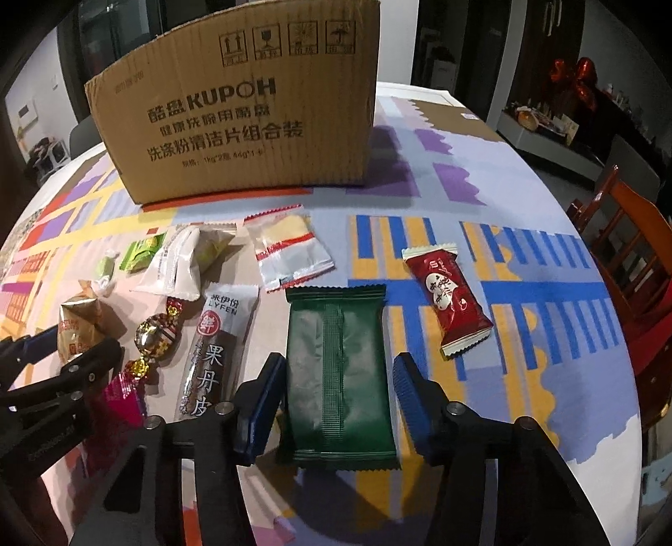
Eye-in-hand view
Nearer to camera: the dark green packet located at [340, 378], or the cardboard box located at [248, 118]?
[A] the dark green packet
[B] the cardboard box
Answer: A
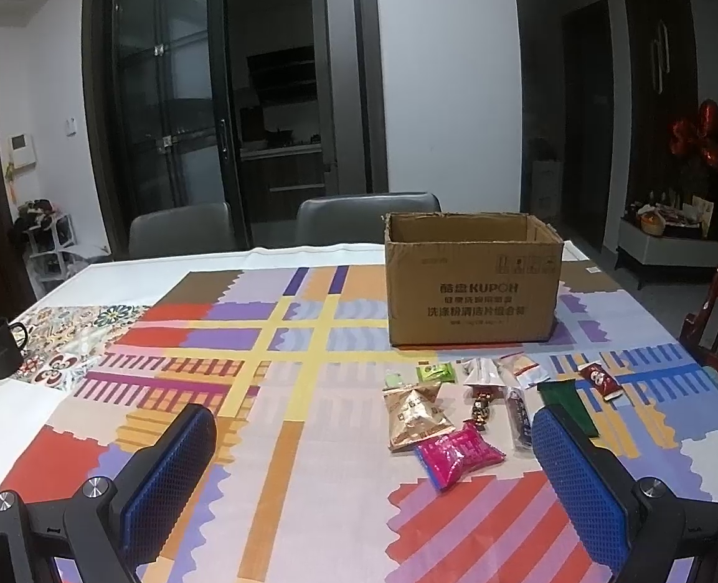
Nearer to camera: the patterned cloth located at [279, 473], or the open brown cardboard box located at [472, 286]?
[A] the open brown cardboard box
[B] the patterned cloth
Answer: B
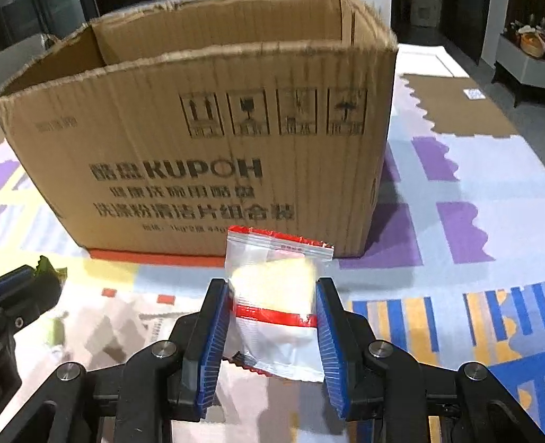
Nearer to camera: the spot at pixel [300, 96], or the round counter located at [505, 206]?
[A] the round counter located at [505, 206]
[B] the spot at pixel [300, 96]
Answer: B
